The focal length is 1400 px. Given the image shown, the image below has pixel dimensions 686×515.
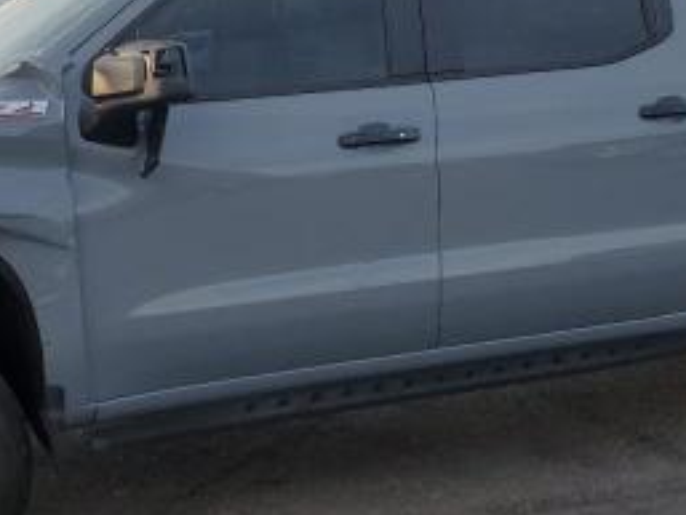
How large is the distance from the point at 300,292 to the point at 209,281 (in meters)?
0.30

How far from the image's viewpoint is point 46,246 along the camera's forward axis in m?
4.03

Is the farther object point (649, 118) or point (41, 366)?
point (649, 118)

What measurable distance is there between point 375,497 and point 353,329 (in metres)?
0.77

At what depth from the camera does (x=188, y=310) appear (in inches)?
167

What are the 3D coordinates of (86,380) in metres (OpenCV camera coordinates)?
(-0.77, 0.37, 4.15)

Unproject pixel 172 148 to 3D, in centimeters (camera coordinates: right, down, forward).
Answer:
(-51, -33, 416)

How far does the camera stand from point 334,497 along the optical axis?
16.2 feet

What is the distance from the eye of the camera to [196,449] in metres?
5.47

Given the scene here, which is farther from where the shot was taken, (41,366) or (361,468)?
(361,468)

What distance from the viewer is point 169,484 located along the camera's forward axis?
5086 mm

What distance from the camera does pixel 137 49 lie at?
12.9ft

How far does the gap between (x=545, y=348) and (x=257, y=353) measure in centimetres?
108

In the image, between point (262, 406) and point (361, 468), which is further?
point (361, 468)

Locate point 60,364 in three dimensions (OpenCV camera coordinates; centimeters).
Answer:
(-84, 32, 410)

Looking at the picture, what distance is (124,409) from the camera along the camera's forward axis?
13.9 ft

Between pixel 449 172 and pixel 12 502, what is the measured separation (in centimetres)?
171

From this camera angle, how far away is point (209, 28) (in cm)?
431

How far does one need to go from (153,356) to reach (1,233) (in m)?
0.60

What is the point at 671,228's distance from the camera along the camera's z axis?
4939mm

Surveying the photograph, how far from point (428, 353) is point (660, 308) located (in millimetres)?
944

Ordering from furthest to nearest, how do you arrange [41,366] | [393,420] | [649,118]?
[393,420] > [649,118] > [41,366]

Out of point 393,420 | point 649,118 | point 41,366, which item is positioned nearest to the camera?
point 41,366
